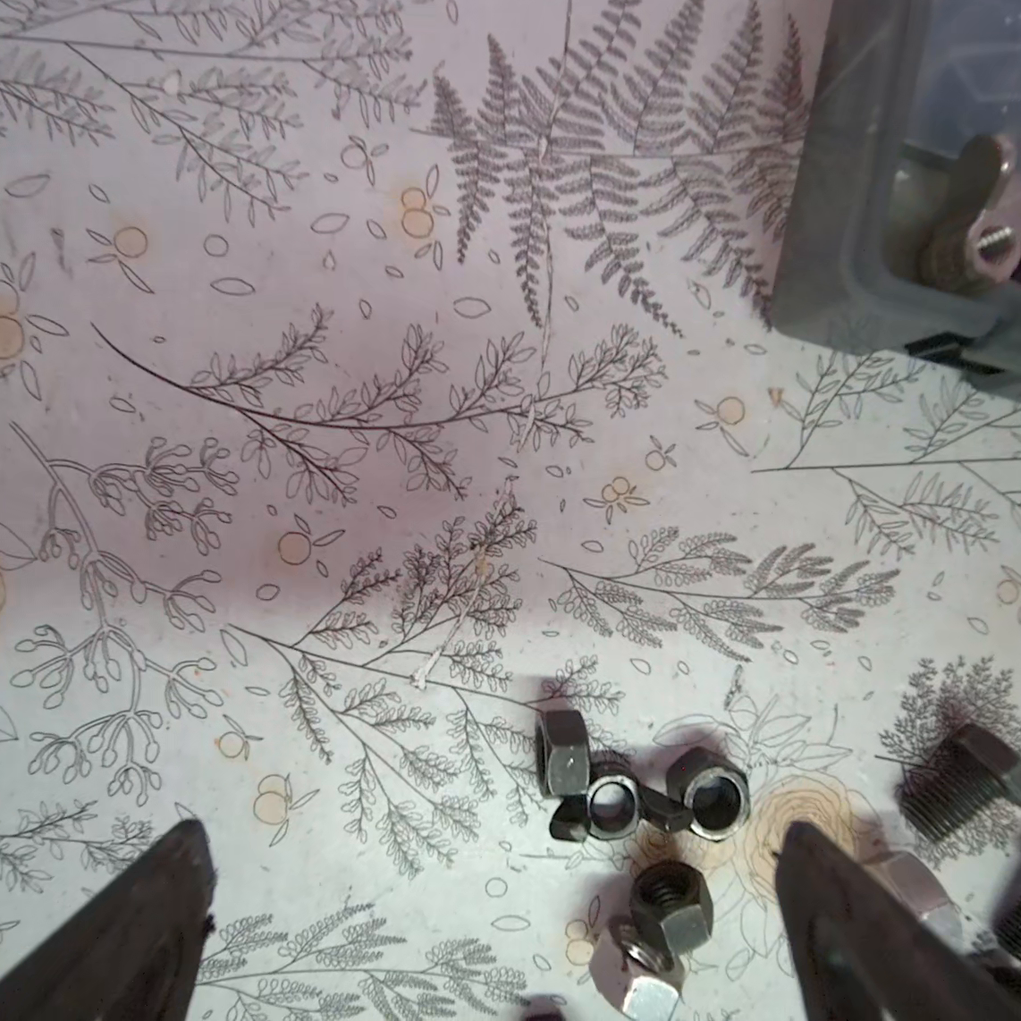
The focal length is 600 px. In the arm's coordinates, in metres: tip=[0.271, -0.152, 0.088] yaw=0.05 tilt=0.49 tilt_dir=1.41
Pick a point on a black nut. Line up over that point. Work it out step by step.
Black nut: pixel (667, 896)
Going straight down, the gripper lands at: (461, 698)
Offset right in the picture ~ 0.060 m
Offset up in the picture ~ -0.055 m
Picture right, in the arm's axes = (cos(yaw), sin(yaw)) = (cos(0.05), sin(0.05)) = (0.999, 0.050)
Picture up, in the arm's axes = (-sin(yaw), cos(yaw)) = (-0.050, 0.999)
Move = offset right * picture right + offset up * picture up = 0.060 * (0.999, 0.050) + (-0.055) * (-0.050, 0.999) = (0.063, -0.052) m
Target = tip + move = (0.271, -0.152) + (0.063, -0.052) = (0.334, -0.204) m
Length of the move = sqrt(0.063**2 + (-0.052)**2) = 0.082 m
Lined up to begin with (within 0.02 m)? 0.082 >= 0.02, so no
